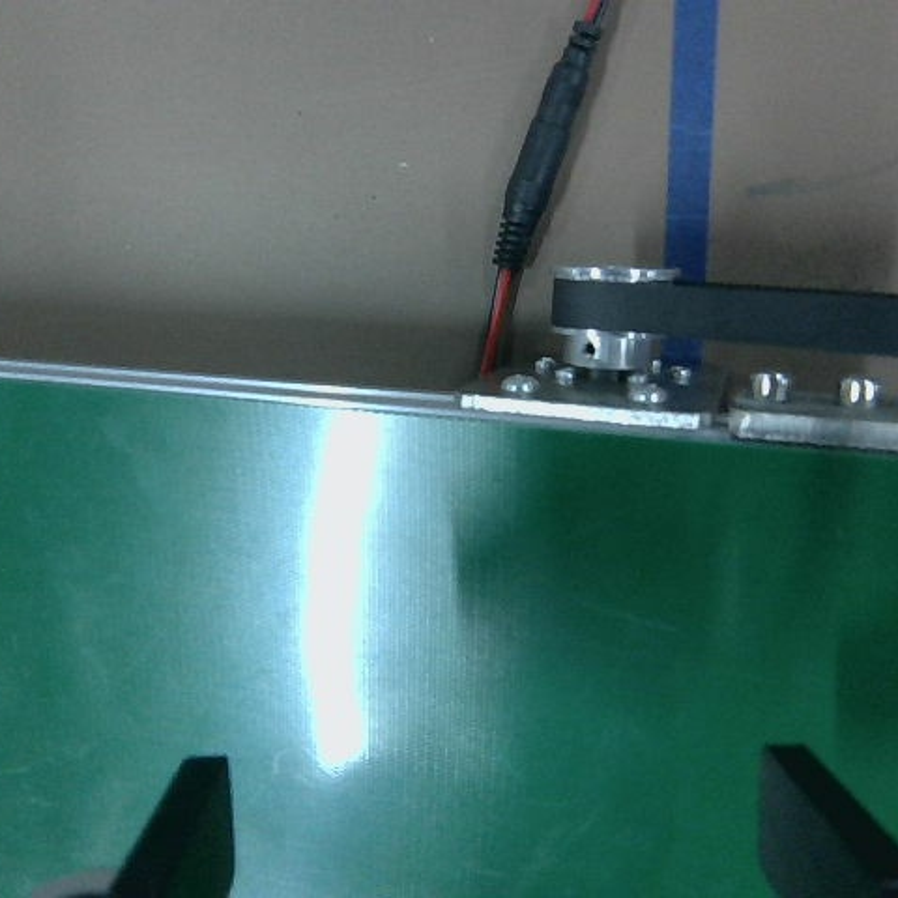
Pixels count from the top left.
How far are the pincers' tips from the drive pulley @ x=608, y=345?
8.9 centimeters
